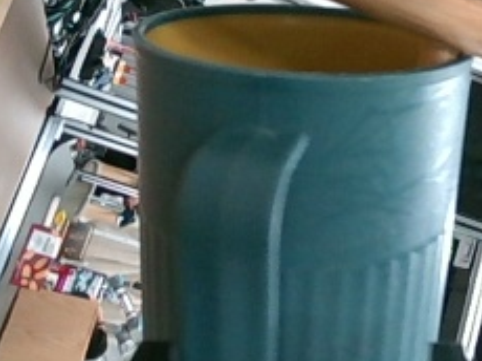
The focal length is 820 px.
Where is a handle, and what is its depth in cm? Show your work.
Location: (237, 177)
Edges: (179, 313), (277, 322)
Span in pixels = sqrt((277 - 179)^2 + (322 - 313)^2) = 98 px
Actual span: about 1.7 cm
Distance = focal length * actual span / span in pixels = 820 * 1.7 / 98 = 14.2 cm
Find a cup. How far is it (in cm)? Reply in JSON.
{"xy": [302, 129], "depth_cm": 13.7}
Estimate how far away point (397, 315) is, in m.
0.153
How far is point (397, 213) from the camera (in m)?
0.146
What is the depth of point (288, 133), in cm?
13.7
